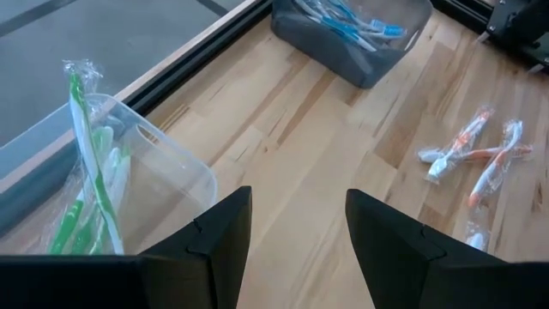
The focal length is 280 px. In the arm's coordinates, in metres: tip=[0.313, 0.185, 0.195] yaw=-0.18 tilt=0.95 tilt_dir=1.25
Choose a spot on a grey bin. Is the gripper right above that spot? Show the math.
Grey bin: at (358, 64)
Spot straight below the gripper: (252, 282)
Offset right in the picture ≈ 0.123 m
Offset up in the picture ≈ 0.259 m
Picture right, in the arm's axes = (cos(yaw), sin(yaw)) = (cos(-0.18), sin(-0.18)) = (0.984, -0.179)
Picture up, in the arm's axes = (-sin(yaw), cos(yaw)) = (0.179, 0.984)
Move = offset right · picture right + offset up · picture up = 0.123 · (0.984, -0.179) + 0.259 · (0.179, 0.984) = (0.167, 0.233) m
New position = tip + move = (0.313, 0.185) + (0.167, 0.233) = (0.480, 0.418) m
Length of the move = √(0.167² + 0.233²) = 0.287 m
Lined up (within 0.02 m)? 0.287 ≥ 0.02, so no
